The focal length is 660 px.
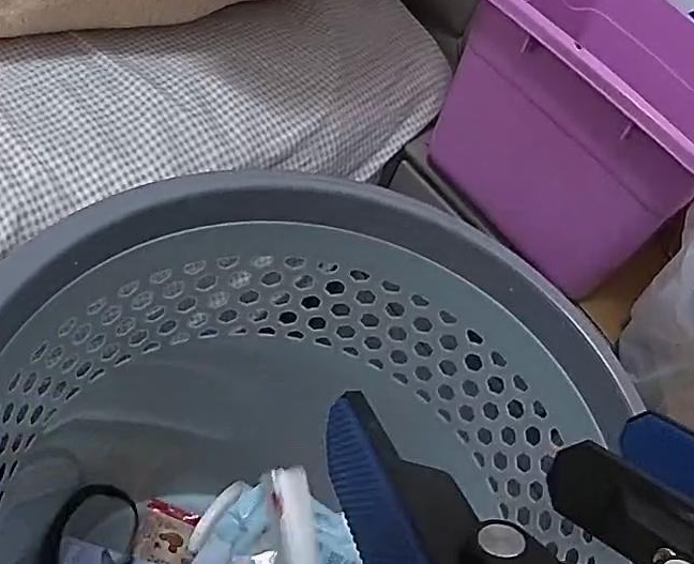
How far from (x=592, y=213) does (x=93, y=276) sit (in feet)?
1.288

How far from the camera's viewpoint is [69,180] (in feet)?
1.346

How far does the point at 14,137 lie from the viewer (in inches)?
15.78

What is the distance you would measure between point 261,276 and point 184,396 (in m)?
0.083

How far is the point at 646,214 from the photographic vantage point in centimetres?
45.4

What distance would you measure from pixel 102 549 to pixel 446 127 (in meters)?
0.423

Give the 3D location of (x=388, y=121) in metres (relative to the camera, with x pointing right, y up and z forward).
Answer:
(0.041, 0.143, 0.587)

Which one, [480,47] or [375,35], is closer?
[480,47]

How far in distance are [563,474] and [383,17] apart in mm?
587

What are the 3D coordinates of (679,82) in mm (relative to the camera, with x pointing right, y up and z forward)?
(393, 210, 659)

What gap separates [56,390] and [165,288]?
5.9 centimetres

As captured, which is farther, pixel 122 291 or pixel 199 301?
pixel 199 301

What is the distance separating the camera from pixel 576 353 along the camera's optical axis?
257mm

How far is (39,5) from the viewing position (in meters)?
0.411

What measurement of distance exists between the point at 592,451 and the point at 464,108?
43.0 centimetres

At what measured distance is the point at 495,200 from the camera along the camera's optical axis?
0.553 meters

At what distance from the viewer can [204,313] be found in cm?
28.0

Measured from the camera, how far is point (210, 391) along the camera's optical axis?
321 millimetres

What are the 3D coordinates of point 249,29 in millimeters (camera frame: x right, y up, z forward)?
(-79, 225, 554)

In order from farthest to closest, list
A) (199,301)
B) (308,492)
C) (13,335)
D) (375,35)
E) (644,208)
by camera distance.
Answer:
(375,35) > (644,208) > (308,492) > (199,301) > (13,335)

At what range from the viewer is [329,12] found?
2.000 ft

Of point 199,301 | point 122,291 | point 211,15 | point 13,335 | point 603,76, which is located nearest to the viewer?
point 13,335
